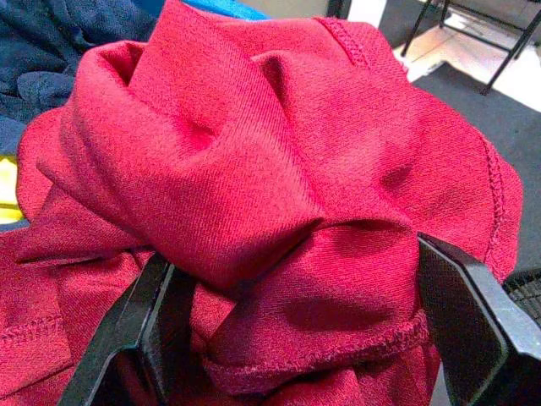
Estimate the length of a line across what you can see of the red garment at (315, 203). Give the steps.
Real span: about 17.3 cm
Edges: (20, 203), (521, 203)
Apparent span = 521 - 20 = 501 px
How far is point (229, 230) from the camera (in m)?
0.069
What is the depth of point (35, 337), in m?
0.103
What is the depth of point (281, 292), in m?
0.080
